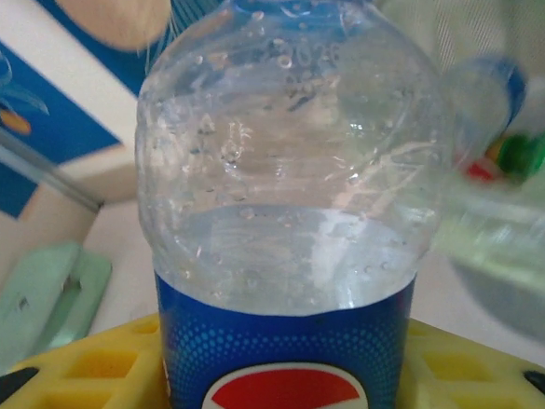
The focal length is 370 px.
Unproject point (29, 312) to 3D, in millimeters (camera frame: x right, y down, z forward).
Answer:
(-430, 191, 647)

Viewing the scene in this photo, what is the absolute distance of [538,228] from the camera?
135 millimetres

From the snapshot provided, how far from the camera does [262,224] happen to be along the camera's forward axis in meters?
0.062

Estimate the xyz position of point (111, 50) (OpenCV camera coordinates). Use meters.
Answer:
(-0.243, -0.232, 0.547)

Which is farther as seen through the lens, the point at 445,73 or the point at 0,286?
the point at 0,286

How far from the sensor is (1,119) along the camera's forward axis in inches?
29.45

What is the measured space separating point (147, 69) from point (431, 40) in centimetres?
43.3

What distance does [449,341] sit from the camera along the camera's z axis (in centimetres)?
7.4

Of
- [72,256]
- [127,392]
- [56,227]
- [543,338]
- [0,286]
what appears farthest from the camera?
[56,227]

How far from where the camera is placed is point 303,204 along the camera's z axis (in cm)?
6.2

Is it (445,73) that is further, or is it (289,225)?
(445,73)

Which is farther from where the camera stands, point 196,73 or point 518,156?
point 518,156

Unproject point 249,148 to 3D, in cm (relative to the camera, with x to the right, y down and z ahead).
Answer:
(-0.4, -1.0, 6.4)

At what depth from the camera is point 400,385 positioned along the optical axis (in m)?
0.068

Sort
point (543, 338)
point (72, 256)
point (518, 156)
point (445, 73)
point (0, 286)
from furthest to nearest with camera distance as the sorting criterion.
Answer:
point (0, 286), point (72, 256), point (543, 338), point (445, 73), point (518, 156)

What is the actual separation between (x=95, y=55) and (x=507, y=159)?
570 millimetres

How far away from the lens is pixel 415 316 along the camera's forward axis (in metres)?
0.403

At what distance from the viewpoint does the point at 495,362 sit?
0.067 meters

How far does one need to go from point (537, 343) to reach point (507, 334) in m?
0.024

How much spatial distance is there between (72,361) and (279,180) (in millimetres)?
51

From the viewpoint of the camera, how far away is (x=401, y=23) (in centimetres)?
26.7

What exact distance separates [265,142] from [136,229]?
0.775m
